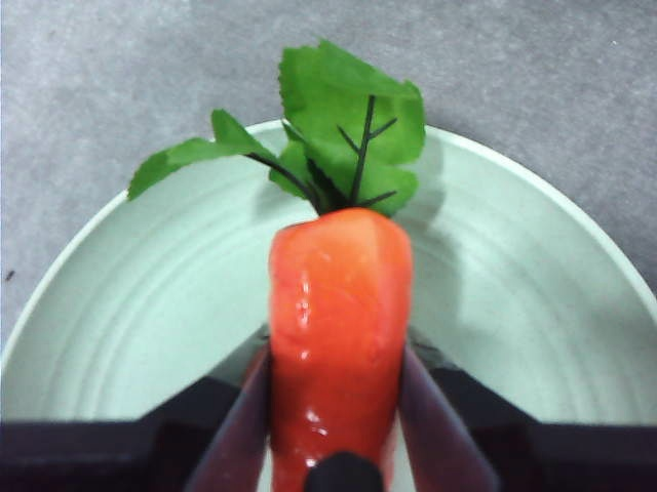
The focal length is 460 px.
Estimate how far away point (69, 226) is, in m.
0.188
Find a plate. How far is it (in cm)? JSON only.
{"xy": [530, 297], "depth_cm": 14.4}
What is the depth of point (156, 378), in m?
0.160
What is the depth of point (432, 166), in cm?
14.6
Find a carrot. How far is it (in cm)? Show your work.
Pixel: (341, 267)
Endpoints: (272, 350), (401, 350)
Size in the image = 401 - 272 = 129 px
True size ~ 3.1 cm
Distance = focal length * true size / size in the image = 460 * 3.1 / 129 = 11.1 cm
